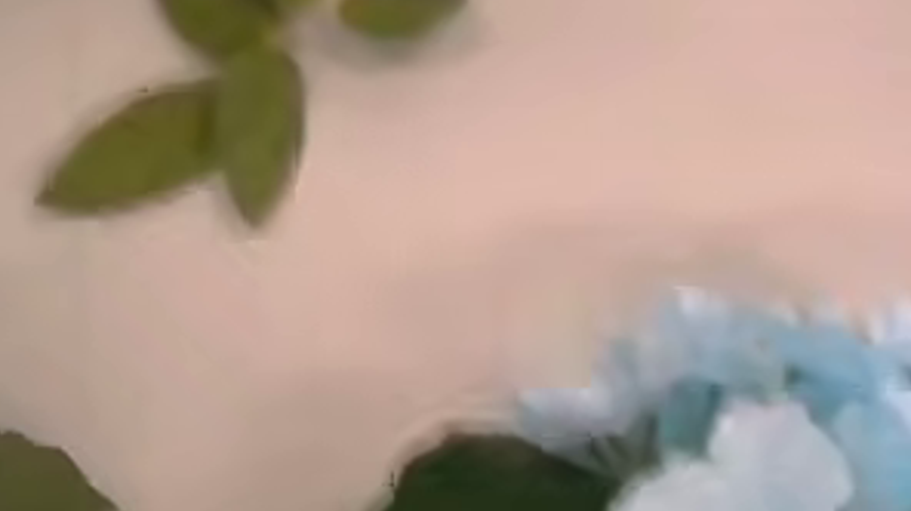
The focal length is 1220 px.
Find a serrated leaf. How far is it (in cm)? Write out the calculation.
Position in the image: (143, 149)
Edges: (44, 186), (214, 123)
Apparent size = √((214 - 44)² + (186 - 123)²) = 181 px
Real size ≈ 6.5 cm
Distance from the camera = focal length × real size / apparent size = 1220 × 6.5 / 181 = 43.8 cm
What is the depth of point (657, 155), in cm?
40.8
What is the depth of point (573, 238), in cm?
40.4
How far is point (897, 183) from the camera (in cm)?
39.6
